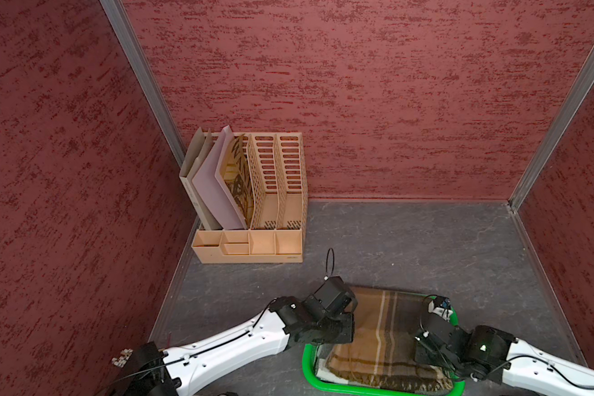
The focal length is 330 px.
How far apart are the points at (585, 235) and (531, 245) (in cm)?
25.6
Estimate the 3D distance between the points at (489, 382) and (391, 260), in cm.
56.6
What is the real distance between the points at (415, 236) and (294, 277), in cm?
43.6
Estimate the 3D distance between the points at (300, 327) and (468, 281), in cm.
65.8
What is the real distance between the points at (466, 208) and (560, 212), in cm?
29.8
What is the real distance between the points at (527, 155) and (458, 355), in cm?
83.4
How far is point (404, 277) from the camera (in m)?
1.04
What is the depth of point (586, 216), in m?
0.92
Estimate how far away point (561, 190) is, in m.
1.02
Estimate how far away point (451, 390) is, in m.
0.73
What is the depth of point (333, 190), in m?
1.25
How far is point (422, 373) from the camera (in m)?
0.73
